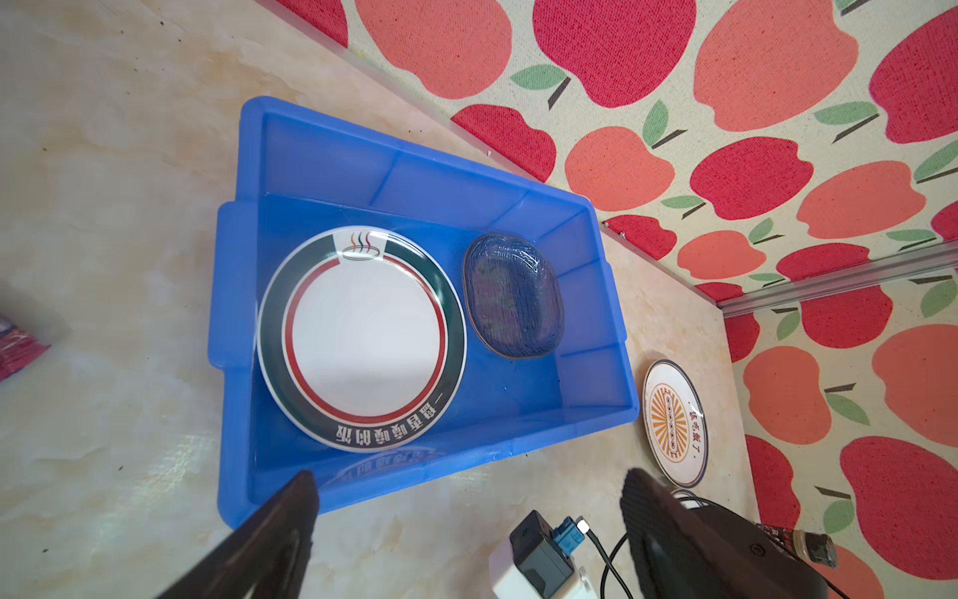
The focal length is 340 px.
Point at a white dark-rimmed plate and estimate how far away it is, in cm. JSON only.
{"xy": [360, 329], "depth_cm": 29.4}
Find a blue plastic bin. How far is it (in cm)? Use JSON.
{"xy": [327, 173], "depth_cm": 28.5}
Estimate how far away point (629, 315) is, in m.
0.573
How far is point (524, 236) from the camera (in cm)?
45.6
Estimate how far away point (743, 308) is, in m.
0.811
